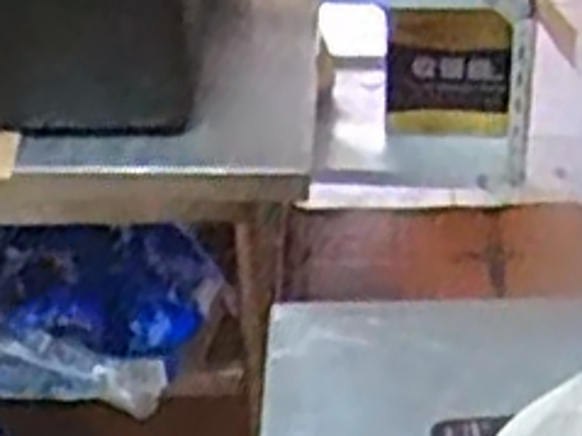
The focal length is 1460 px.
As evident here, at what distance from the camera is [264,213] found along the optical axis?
166.6 centimetres

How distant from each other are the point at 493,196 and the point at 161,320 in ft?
3.290

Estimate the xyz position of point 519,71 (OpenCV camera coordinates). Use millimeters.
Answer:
(404, -258, 2548)

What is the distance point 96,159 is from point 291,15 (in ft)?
2.149

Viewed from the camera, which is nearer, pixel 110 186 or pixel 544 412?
pixel 544 412

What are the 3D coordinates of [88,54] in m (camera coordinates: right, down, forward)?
(-0.221, -0.180, 1.639)

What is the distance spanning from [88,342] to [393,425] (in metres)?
0.981

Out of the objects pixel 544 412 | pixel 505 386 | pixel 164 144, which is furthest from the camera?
pixel 164 144

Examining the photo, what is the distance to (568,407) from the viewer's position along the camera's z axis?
0.634 meters

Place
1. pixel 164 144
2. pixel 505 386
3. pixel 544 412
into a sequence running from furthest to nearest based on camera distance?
pixel 164 144 > pixel 505 386 > pixel 544 412

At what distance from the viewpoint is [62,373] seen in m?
1.788

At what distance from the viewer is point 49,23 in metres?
1.628

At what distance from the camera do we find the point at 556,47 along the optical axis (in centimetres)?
289.7

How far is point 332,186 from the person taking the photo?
269.1cm

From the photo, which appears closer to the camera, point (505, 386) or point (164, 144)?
point (505, 386)

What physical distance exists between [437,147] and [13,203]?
1.146 meters

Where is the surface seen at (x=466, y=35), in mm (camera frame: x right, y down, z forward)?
(308, -321, 2544)

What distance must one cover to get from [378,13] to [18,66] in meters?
1.090

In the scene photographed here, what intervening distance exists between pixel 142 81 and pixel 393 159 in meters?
1.115

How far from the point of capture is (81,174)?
1.659 meters

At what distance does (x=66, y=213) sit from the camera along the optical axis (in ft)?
5.611

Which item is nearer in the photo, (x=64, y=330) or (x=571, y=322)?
(x=571, y=322)

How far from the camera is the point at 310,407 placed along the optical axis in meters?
0.877
